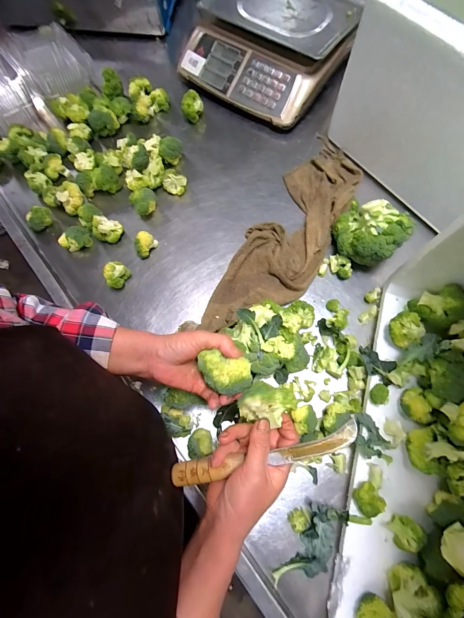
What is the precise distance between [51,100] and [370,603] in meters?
1.062

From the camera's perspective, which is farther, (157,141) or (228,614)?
(228,614)

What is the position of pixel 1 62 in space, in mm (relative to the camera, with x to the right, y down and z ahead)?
(-513, -550, 659)

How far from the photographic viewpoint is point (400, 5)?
431 mm

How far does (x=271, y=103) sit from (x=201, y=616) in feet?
2.817

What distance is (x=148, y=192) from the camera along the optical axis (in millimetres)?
602

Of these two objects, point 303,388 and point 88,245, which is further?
point 88,245

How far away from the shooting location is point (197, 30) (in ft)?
2.313

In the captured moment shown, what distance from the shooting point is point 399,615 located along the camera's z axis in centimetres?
34.2

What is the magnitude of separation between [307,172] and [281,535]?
67.5cm

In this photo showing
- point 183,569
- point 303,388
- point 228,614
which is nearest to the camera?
point 183,569

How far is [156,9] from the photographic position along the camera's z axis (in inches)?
29.22

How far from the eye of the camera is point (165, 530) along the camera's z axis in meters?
0.254

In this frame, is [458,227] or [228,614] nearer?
[458,227]

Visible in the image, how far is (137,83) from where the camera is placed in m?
0.714

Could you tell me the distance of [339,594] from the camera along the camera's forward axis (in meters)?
0.387

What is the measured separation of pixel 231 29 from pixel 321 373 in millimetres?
772

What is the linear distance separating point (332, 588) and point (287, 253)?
0.515 metres

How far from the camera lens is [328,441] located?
308 mm

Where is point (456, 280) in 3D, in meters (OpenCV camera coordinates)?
(0.341, -0.043, 0.450)

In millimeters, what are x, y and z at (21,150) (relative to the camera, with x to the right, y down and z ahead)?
(-444, -333, 624)

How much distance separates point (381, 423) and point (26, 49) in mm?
1091

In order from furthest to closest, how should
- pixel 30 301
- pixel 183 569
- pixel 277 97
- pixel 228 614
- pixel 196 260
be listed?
pixel 228 614, pixel 277 97, pixel 196 260, pixel 30 301, pixel 183 569
